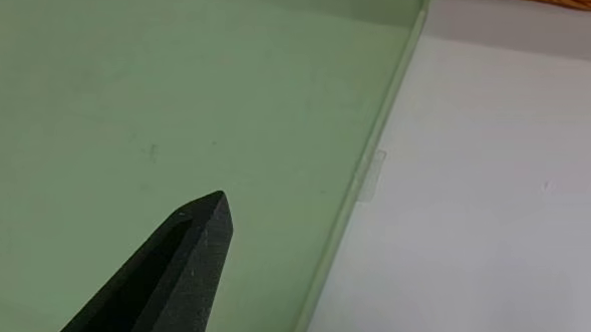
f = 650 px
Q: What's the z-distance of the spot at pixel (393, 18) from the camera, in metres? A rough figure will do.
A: 0.37 metres
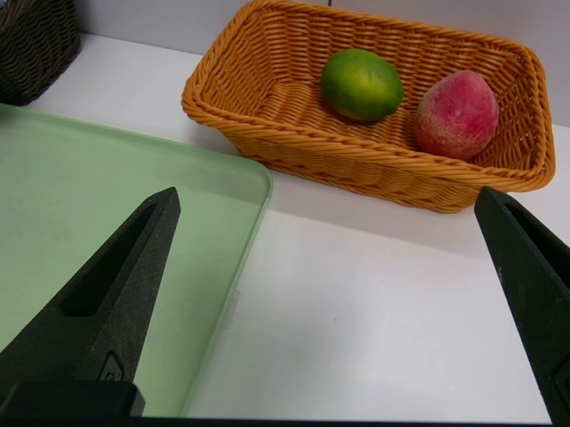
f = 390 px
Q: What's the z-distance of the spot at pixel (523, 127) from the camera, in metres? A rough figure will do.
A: 0.31 metres
